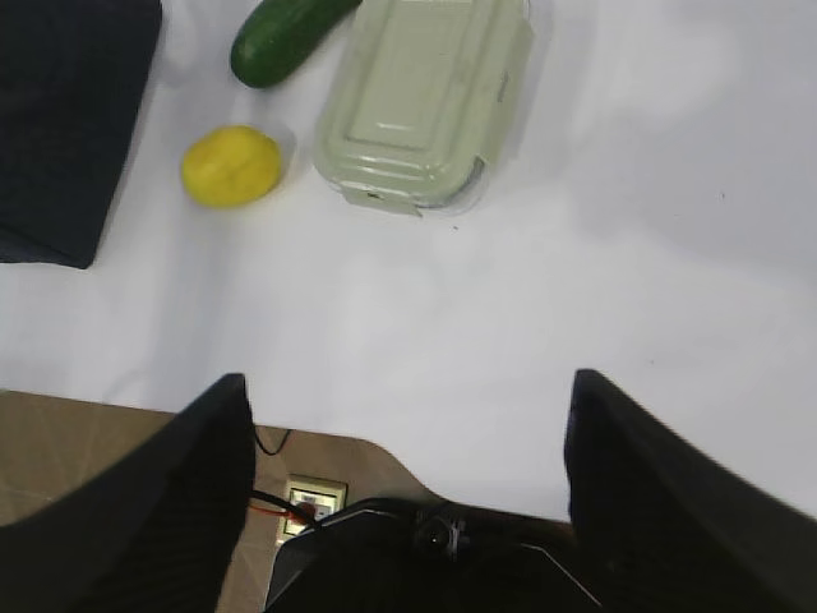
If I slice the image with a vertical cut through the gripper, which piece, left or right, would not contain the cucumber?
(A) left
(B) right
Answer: B
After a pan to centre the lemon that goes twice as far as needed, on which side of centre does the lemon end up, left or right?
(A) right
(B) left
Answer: A
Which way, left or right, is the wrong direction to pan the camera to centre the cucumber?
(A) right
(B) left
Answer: A
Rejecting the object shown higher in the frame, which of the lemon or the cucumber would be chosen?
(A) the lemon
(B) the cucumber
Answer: A
